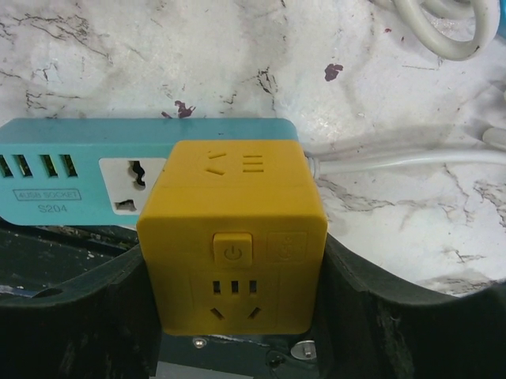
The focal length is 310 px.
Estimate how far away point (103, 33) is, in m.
0.142
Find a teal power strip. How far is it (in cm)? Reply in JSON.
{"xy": [51, 175], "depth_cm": 15.2}
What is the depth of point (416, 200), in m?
0.201
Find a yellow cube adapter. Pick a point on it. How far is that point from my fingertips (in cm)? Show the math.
Where the fingertips would meet: at (243, 232), depth ~ 14.9 cm
Yellow cube adapter: at (232, 223), depth ~ 9.6 cm
Forward = object depth - fingertip depth = 9.6 - 14.9 = -5.3 cm
Right of the fingertips ~ -0.1 cm
Down from the fingertips ~ -1.0 cm
Total distance = sqrt(forward**2 + right**2 + down**2) = sqrt((-5.3)**2 + (-0.1)**2 + (-1.0)**2) = 5.4 cm
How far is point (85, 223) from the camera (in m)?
0.168
